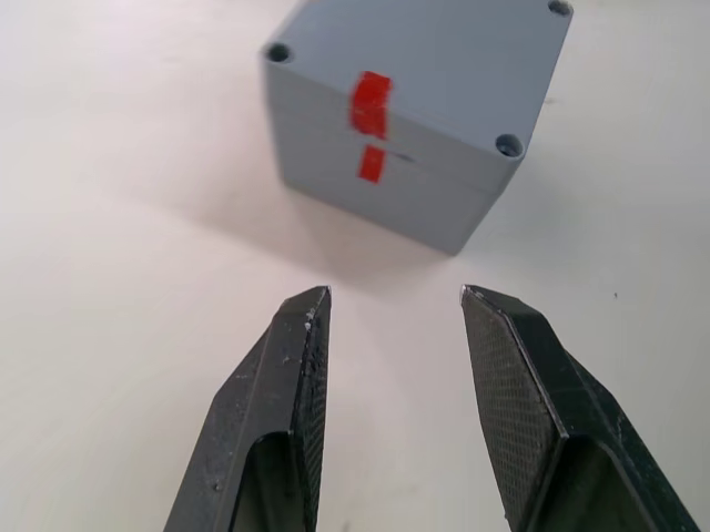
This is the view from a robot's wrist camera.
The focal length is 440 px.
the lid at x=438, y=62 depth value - 128mm.
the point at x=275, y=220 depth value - 169mm.
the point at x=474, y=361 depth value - 95mm.
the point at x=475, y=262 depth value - 166mm.
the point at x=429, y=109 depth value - 119mm.
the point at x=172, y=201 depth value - 169mm.
